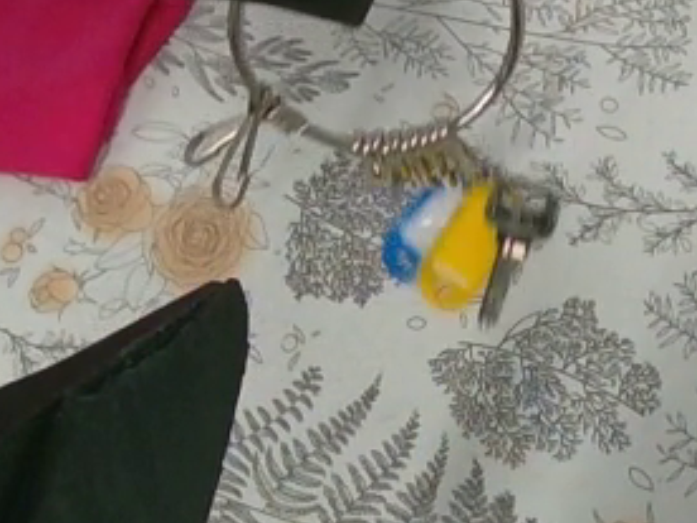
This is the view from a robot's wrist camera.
Query: Tell me which of point 104,317 and point 541,481 sits nearer to the lens. Answer in a sentence.
Result: That's point 541,481.
Query: Tell me which of point 516,516 and point 49,312 is more distant from the lens. Answer in a sentence.
Result: It would be point 49,312.
Query: How far away from the viewer does point 74,228 sit? Answer in a sentence.
Result: Point 74,228 sits about 39.7 centimeters away.
Query: Tell me how far into the scene point 258,395 sits, measured from the camera. Tell me briefly.
Result: 35.2 centimeters, roughly.
